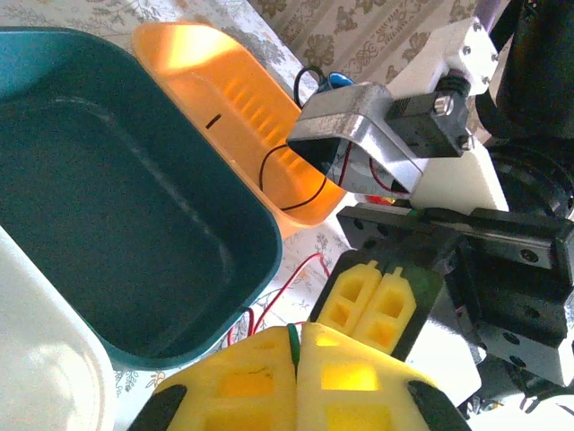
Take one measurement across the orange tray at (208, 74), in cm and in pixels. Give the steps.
True size ~ 24.5 cm
Edges: (168, 24), (327, 216)
Size in pixels = sqrt((327 - 168)**2 + (216 - 24)**2) = 249 px
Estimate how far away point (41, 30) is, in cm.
24.3
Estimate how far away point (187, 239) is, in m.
0.303
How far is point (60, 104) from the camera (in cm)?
29.1
